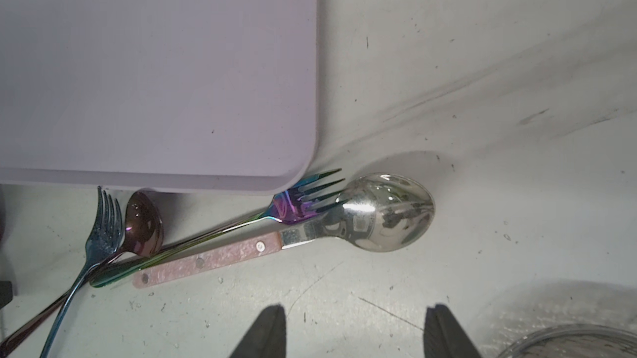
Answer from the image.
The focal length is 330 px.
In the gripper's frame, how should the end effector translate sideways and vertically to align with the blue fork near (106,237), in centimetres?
Go 17.7 centimetres left and 7.6 centimetres down.
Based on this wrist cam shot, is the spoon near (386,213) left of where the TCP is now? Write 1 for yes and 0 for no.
0
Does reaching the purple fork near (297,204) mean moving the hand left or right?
Confirmed: left.
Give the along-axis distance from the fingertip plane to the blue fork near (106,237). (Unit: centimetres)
11.3 centimetres ahead.
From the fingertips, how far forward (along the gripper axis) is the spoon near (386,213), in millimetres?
About 75 millimetres along the axis.
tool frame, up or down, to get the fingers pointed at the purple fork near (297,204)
Shift down.
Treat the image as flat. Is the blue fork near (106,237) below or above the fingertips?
In the image, the blue fork near (106,237) is above the fingertips.
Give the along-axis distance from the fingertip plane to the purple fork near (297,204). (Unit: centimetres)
Around 10.2 centimetres forward.
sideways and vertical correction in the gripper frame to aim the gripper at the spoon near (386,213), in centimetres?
You'd move 1.3 centimetres right and 2.4 centimetres down.
